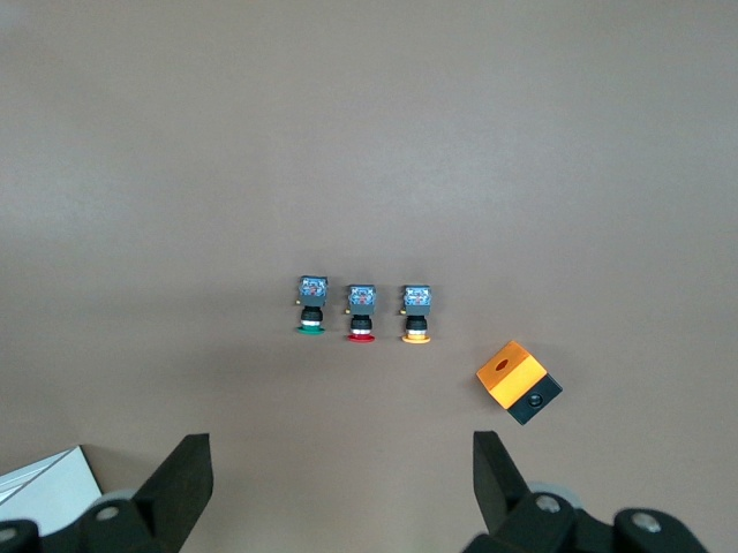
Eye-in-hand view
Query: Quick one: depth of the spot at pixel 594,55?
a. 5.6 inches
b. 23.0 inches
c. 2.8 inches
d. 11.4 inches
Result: b
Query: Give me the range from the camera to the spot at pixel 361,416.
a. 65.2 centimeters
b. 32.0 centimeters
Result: a
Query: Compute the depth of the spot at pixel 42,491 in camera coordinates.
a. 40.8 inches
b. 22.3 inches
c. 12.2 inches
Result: b
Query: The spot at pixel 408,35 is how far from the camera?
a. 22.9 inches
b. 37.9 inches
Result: a
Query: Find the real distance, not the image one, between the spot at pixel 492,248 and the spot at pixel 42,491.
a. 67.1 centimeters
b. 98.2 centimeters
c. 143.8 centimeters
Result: a
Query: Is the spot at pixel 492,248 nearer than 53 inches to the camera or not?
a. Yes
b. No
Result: a
